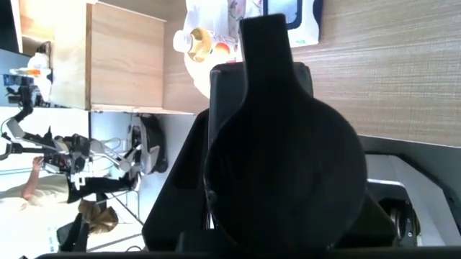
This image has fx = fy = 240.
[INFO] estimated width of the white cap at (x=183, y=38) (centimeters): 4
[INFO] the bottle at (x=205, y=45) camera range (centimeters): 48
